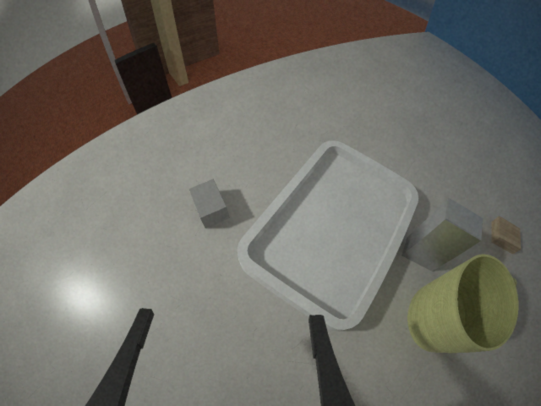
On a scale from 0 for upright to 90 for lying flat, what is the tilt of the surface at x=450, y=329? 1°.
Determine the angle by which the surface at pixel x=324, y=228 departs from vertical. 90°.
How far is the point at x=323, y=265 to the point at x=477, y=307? 6.3 inches.
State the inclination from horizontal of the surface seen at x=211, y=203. 0°.
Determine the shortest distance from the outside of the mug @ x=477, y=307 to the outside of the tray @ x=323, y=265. 1.5 inches.
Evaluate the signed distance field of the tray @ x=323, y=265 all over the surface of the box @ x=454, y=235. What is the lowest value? 0.3 inches.
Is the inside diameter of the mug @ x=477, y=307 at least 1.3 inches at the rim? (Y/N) Y.
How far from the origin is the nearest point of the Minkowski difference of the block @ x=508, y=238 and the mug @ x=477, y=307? 3.0 inches.
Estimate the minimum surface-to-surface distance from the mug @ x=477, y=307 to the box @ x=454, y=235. 0.4 inches.
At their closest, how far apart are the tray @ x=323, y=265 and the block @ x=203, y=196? 1.1 inches.
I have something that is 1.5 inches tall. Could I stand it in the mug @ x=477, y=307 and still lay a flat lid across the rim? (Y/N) Y.
